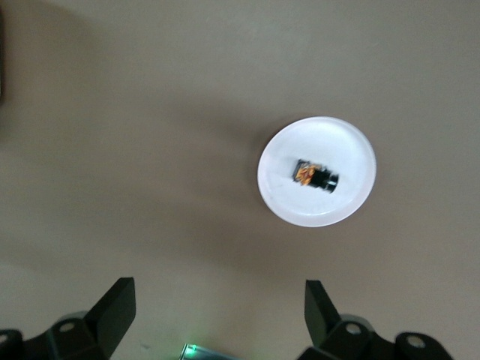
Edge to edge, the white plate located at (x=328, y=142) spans 18 cm.
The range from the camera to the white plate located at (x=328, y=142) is 45 cm.
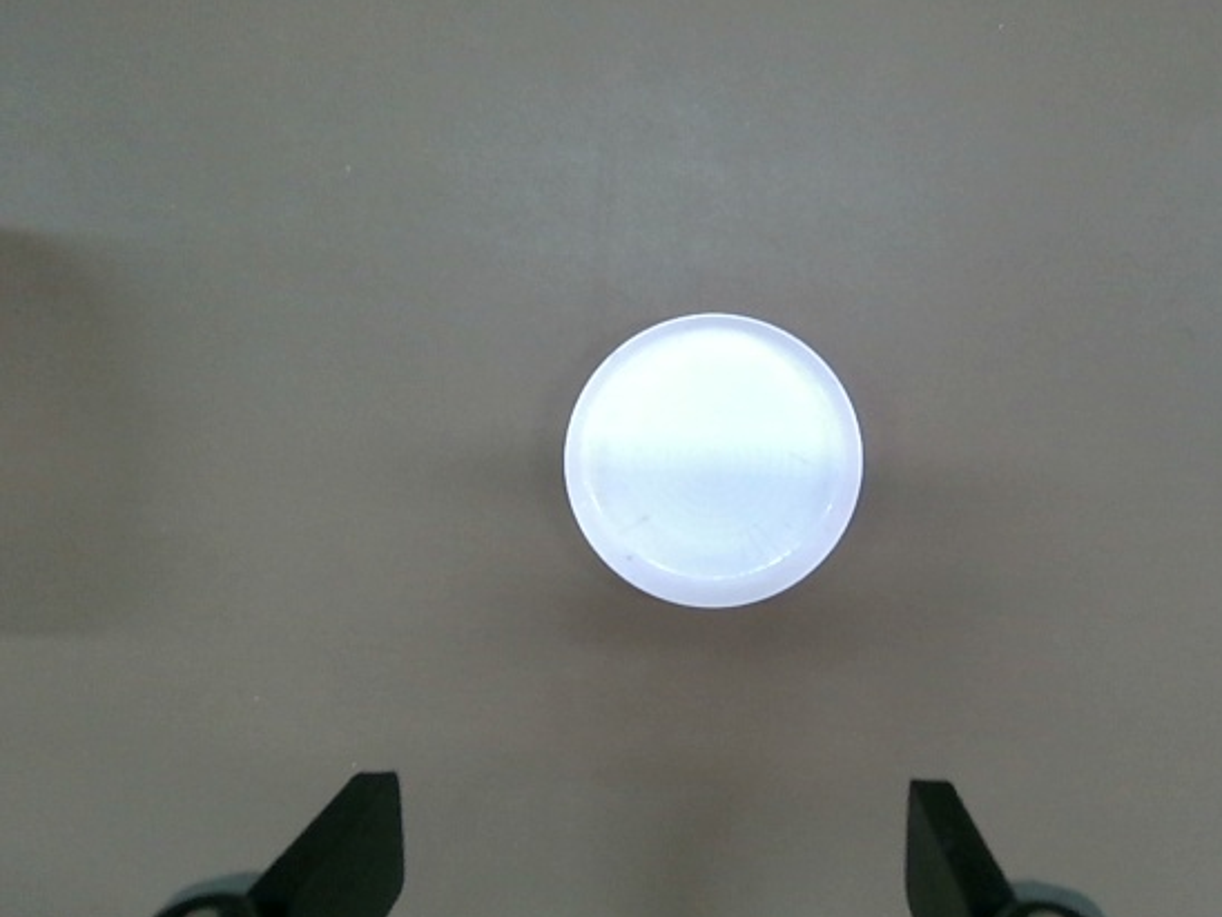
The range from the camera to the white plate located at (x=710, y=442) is 54 cm.
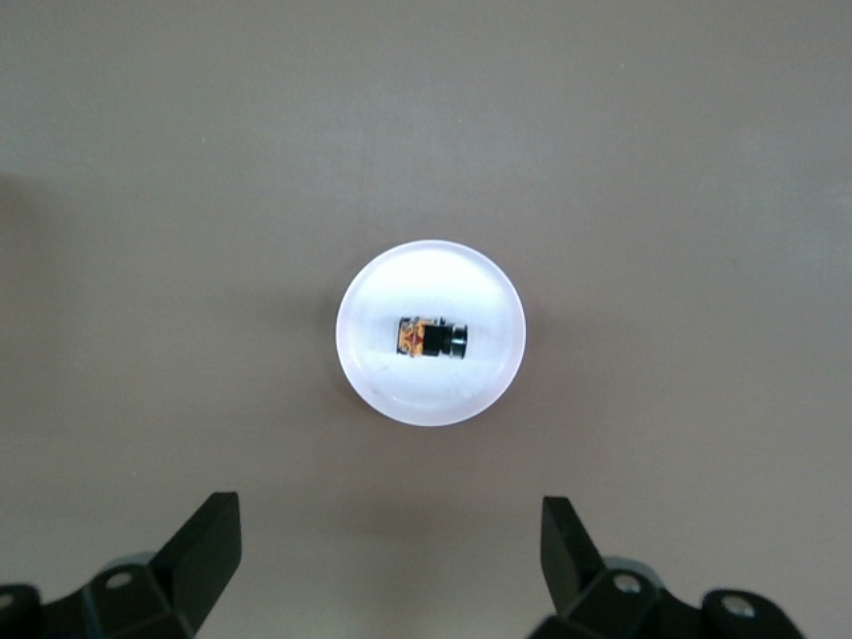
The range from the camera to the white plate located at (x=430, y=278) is 50 cm.
